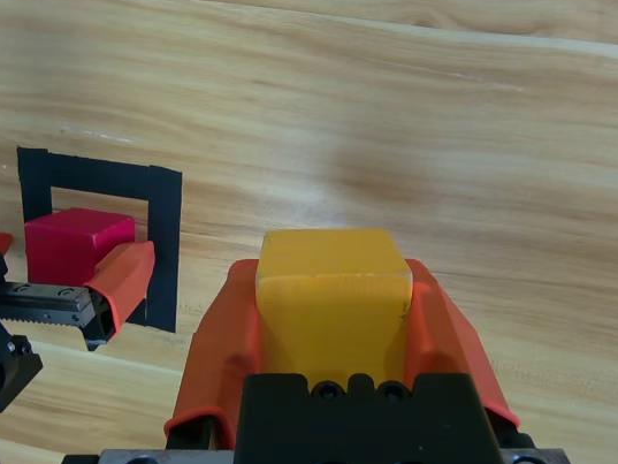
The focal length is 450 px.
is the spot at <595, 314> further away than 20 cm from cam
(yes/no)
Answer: Yes
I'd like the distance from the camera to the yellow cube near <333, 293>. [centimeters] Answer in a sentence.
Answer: The yellow cube near <333, 293> is at a depth of 11.5 cm.
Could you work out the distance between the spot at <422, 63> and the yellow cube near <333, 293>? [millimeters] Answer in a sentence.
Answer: The actual distance between the spot at <422, 63> and the yellow cube near <333, 293> is close to 151 mm.
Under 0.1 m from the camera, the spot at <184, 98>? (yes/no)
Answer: No
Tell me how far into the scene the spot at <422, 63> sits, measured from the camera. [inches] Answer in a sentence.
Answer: The spot at <422, 63> is at a depth of 8.7 in.
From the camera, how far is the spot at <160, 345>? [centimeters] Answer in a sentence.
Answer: The camera is separated from the spot at <160, 345> by 28.6 cm.
